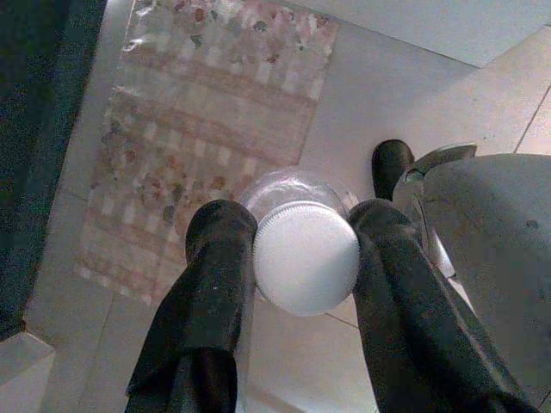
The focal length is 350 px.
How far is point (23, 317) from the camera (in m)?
0.809
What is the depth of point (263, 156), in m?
0.651
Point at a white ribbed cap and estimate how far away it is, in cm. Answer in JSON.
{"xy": [306, 249], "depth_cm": 8.7}
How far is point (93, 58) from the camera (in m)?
0.678
